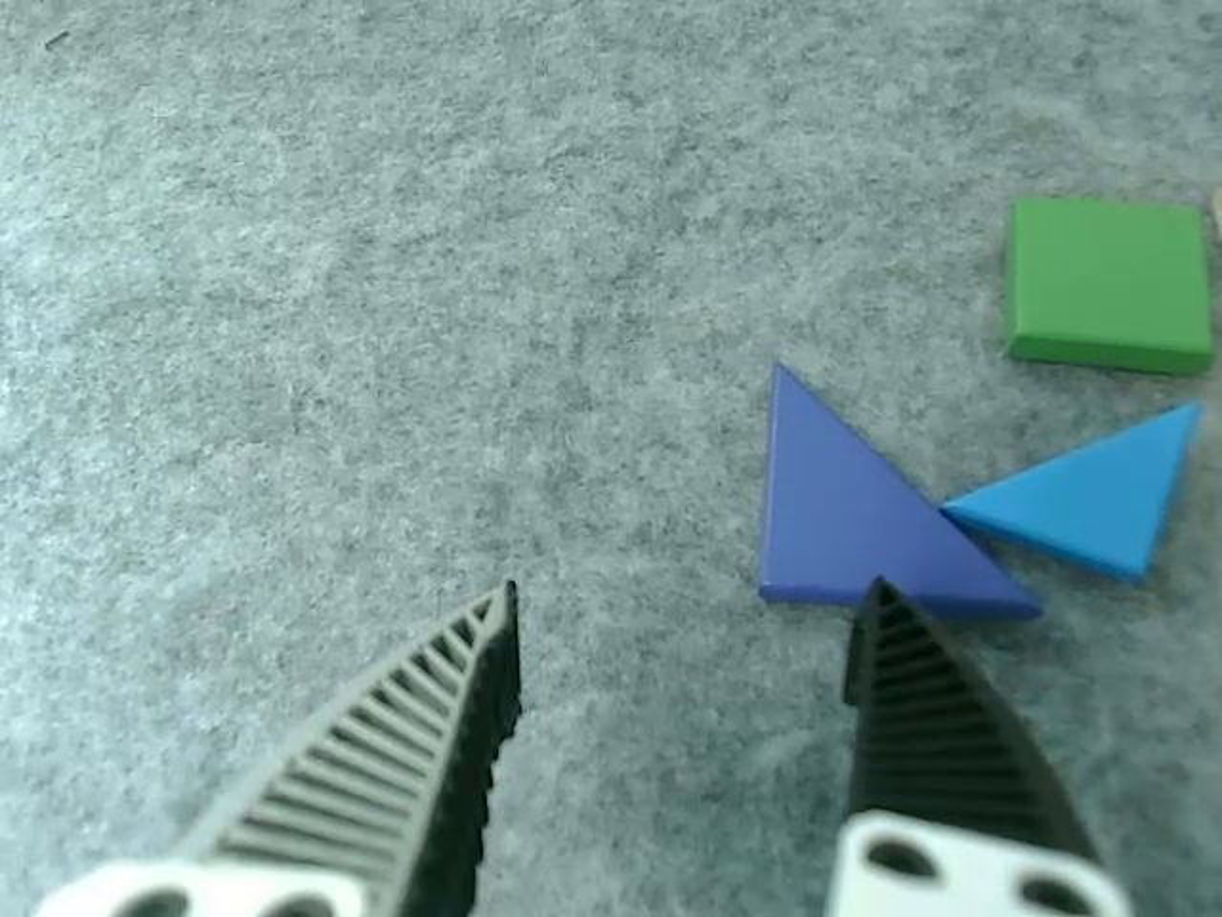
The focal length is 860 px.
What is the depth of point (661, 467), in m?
0.160
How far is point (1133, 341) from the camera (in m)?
0.143
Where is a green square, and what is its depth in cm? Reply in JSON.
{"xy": [1108, 283], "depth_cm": 14.7}
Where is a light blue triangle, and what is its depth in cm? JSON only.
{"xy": [1089, 501], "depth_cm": 13.4}
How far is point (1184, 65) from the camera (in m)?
0.165
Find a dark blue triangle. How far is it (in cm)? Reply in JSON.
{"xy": [841, 516], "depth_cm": 14.0}
